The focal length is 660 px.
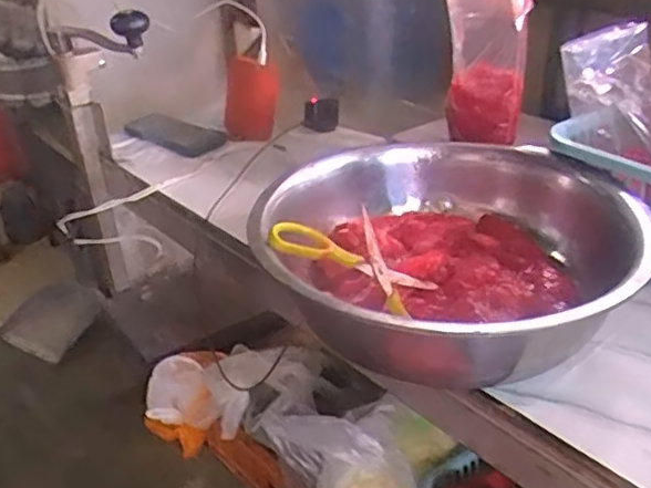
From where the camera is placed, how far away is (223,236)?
0.81 metres

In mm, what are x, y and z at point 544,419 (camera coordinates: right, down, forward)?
(175, 141, 512)

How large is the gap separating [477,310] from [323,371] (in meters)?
0.68

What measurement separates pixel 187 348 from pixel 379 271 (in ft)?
3.21

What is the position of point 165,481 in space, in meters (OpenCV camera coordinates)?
(-0.321, 0.480, 1.335)

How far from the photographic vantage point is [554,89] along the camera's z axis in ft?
3.77

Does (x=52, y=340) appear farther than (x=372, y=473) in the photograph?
Yes

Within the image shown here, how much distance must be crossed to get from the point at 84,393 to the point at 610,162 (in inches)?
55.02

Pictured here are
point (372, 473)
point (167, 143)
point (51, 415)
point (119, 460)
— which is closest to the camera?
point (372, 473)

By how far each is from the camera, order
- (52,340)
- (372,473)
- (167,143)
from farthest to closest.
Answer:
(52,340)
(167,143)
(372,473)

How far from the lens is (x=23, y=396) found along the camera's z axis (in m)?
1.62

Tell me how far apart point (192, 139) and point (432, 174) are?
1.501ft

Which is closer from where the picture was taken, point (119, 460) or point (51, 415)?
point (119, 460)

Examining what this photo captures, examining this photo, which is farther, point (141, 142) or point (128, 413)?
point (128, 413)

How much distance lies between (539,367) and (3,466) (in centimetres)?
129.1

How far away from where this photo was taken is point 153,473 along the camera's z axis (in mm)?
1368

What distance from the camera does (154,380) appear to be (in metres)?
1.43

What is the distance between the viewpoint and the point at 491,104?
789mm

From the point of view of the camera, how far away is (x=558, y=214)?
0.67 m

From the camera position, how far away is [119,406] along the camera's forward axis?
62.08 inches

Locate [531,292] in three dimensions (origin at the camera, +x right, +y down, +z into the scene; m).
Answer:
(0.192, 0.045, 0.597)

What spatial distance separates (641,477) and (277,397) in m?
0.77

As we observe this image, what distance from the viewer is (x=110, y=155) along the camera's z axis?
0.99 m
